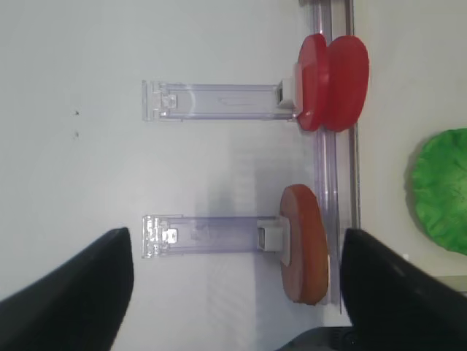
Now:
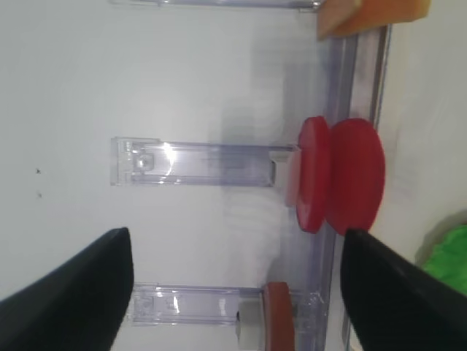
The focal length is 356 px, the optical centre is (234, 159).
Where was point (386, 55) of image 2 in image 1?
[356, 15]
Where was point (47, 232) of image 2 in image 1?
[80, 169]
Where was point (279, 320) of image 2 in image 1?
[302, 192]
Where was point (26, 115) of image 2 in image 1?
[70, 66]
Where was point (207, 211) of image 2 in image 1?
[225, 144]
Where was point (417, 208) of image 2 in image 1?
[398, 133]
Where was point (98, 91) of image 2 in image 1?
[133, 45]
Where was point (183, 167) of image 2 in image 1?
[203, 106]
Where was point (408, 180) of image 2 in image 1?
[387, 110]
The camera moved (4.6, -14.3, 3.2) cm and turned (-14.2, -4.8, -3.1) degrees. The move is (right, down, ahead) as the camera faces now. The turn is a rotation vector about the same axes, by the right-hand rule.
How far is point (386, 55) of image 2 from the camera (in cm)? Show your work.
In image 1: (356, 15)
Lens distortion: small
Without the rotation = (356, 15) rotated by (14.2, 4.8, 3.1) degrees = (424, -101)
Disparity in y = -101 - 55 = -156 px
Pixels from centre = -101 - 159 = -260 px
Depth = (focal length * move down - pixels from centre * move ahead) / disparity = (356 * (-14.3) - (-260) * 3.2) / (-156) = (-5090.8 - (-832)) / (-156) = -4258.8 / (-156) = 27.3 cm
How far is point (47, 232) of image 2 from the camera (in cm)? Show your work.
In image 1: (80, 169)
Lens distortion: small
Without the rotation = (80, 169) rotated by (14.2, 4.8, 3.1) degrees = (113, 73)
Disparity in y = 73 - 232 = -159 px
Pixels from centre = 73 - 159 = -86 px
Depth = (focal length * move down - pixels from centre * move ahead) / disparity = (356 * (-14.3) - (-86) * 3.2) / (-159) = (-5090.8 - (-275.2)) / (-159) = -4815.6 / (-159) = 30.3 cm
